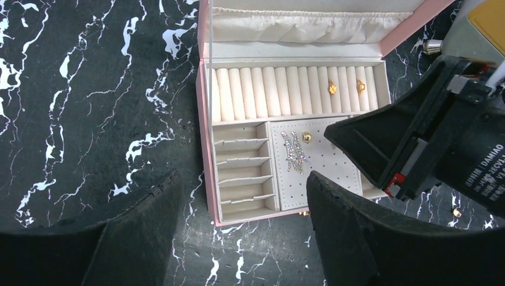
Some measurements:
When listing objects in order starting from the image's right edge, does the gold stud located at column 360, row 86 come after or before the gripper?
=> Before.
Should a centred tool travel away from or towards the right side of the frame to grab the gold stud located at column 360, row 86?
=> Towards.
